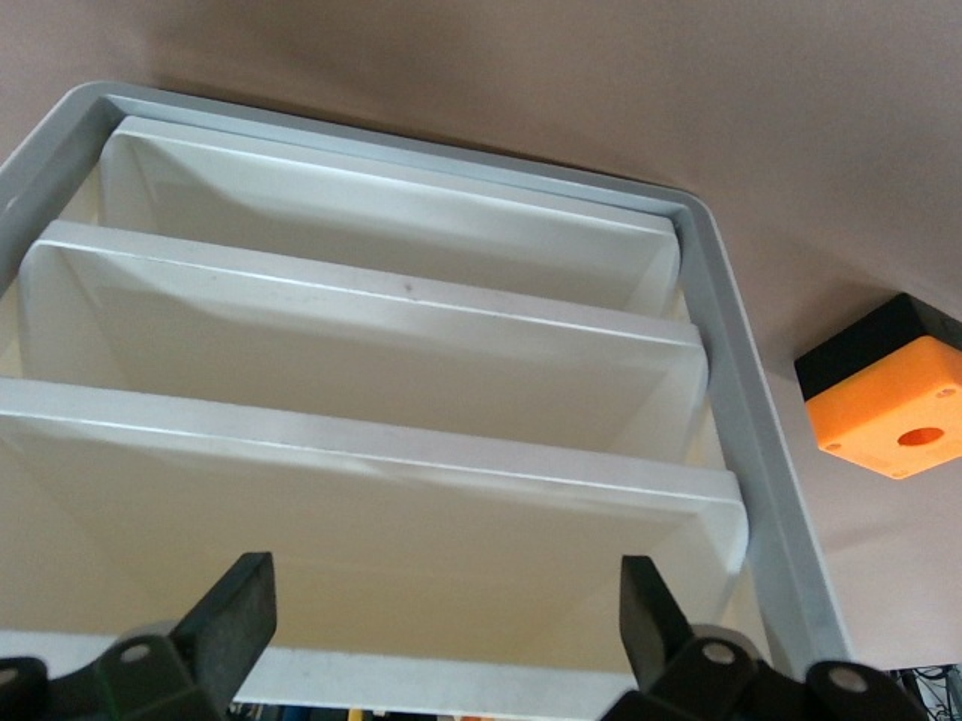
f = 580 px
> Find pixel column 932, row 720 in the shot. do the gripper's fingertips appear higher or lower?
The gripper's fingertips are higher in the shot.
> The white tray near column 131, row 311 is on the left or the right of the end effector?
Left, I think.
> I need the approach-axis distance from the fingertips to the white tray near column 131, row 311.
Around 7.6 centimetres to go.
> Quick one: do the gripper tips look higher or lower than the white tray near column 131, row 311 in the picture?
In the picture, the gripper tips appear lower than the white tray near column 131, row 311.
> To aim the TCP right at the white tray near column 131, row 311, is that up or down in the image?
Move up in the image.
